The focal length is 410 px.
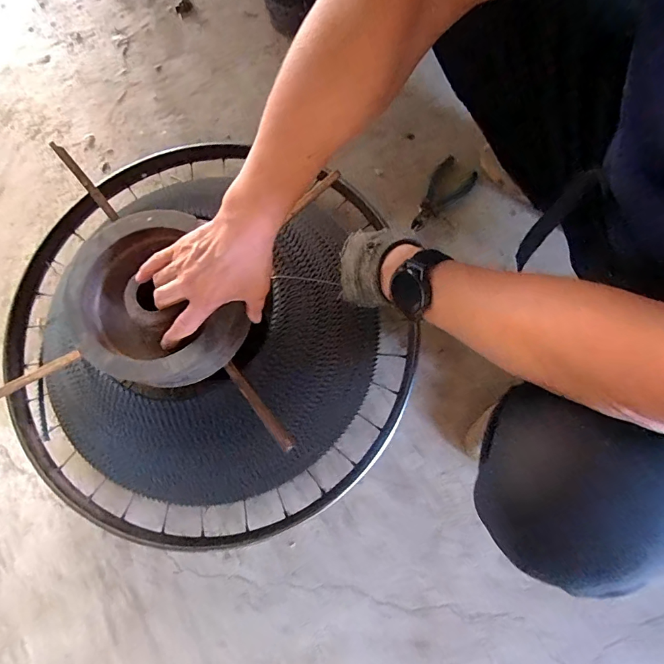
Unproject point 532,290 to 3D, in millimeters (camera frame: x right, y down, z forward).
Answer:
(150, -31, 309)

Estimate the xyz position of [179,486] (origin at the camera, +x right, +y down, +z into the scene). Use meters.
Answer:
(-0.205, 0.208, 0.556)

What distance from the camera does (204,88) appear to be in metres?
0.83

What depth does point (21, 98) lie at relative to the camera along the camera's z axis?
83.6cm

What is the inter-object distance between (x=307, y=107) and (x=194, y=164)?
1.610ft

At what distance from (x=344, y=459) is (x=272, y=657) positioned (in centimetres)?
29.6

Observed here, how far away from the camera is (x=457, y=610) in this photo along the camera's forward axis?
0.59 metres

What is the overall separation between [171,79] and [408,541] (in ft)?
3.14

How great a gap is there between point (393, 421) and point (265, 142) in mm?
411

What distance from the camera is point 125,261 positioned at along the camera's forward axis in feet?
1.62

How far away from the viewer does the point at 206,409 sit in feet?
1.64

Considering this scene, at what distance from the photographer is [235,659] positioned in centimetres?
60.5

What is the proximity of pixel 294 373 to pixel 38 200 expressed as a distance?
0.64 m

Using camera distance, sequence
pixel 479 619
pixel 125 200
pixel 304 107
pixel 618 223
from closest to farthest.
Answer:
pixel 304 107 → pixel 618 223 → pixel 479 619 → pixel 125 200

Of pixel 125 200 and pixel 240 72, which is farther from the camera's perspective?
pixel 240 72

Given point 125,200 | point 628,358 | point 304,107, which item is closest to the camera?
point 628,358

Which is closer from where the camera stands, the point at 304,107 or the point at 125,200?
the point at 304,107

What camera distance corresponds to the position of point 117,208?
74.7cm

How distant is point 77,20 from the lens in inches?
34.06

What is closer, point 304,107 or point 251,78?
point 304,107

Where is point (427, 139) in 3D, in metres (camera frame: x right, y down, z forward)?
(0.180, -0.363, 0.781)

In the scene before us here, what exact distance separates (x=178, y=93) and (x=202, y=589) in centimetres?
89.3

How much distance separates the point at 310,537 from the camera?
63.4 centimetres
